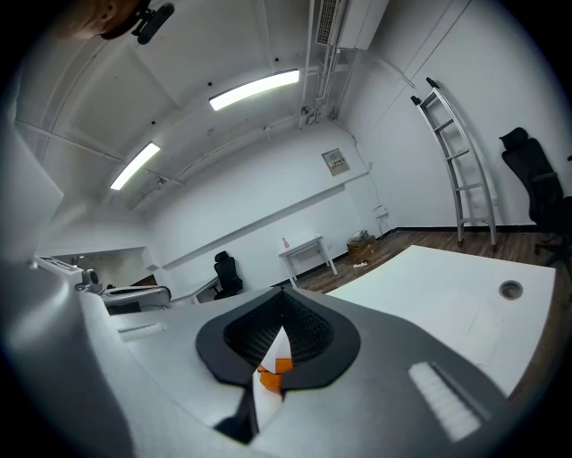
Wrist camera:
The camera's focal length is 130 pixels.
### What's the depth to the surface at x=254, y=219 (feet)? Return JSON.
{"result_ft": 8.2}

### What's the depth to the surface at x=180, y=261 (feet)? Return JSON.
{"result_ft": 8.4}

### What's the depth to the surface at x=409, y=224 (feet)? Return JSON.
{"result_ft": 6.3}

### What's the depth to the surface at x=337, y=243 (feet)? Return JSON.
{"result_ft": 8.2}

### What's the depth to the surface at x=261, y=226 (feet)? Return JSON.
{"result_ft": 8.3}

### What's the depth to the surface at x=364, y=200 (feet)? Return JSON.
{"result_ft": 8.0}

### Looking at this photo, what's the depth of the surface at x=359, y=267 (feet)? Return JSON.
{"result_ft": 6.1}

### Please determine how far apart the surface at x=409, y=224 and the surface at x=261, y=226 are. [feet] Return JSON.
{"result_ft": 9.1}

